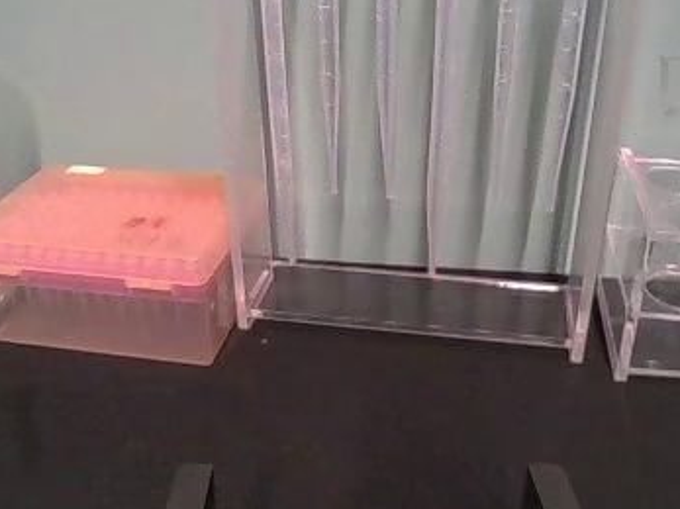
<question>Compute the depth of the spot at [363, 327] in camera coordinates. In cm, please.</question>
<answer>34.9 cm</answer>
<question>Compute the depth of the spot at [216, 208] in camera coordinates. In cm, please.</question>
<answer>34.8 cm</answer>
<question>what depth is the spot at [193, 192] at
In cm, please.</question>
<answer>36.1 cm</answer>
<question>Please report the distance between the lens and the spot at [55, 451]. In cm, please.</question>
<answer>28.5 cm</answer>
<question>I'm trying to tell which is farther from the camera, the spot at [573, 4] or the spot at [428, 222].</question>
<answer>the spot at [428, 222]</answer>
